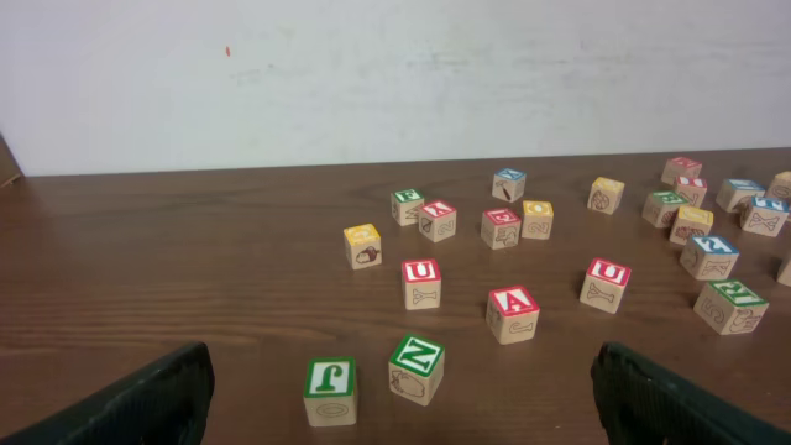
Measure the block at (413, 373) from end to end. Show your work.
Actual size ~ 4.0 cm
Endpoints: (404, 396), (428, 340)
Size in pixels = sqrt((428 - 404)**2 + (396 - 340)**2) = 61 px
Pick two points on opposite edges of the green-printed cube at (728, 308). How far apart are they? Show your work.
Actual size ~ 3.9 cm
Endpoints: (714, 328), (744, 287)
Size in pixels = sqrt((744 - 714)**2 + (328 - 287)**2) = 51 px
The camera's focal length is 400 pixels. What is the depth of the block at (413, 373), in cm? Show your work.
Depth = focal length * actual size / size in pixels = 400 * 4.0 / 61 = 26.2 cm
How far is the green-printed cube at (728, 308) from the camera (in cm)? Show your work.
Depth = focal length * actual size / size in pixels = 400 * 3.9 / 51 = 30.6 cm
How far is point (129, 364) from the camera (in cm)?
30.2
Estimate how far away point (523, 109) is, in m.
0.59
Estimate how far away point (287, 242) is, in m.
0.44
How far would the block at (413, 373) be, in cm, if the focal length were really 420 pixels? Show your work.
Depth = focal length * actual size / size in pixels = 420 * 4.0 / 61 = 27.5 cm
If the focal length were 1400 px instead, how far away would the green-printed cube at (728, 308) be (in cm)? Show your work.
Depth = focal length * actual size / size in pixels = 1400 * 3.9 / 51 = 107.1 cm
